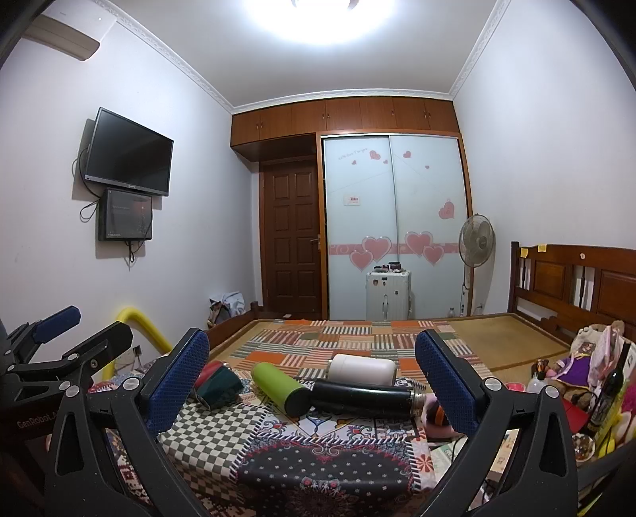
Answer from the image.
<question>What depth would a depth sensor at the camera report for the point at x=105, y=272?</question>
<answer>1.03 m.</answer>
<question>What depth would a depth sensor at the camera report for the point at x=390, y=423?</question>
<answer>0.35 m.</answer>
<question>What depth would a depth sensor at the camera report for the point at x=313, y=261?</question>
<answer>3.02 m.</answer>
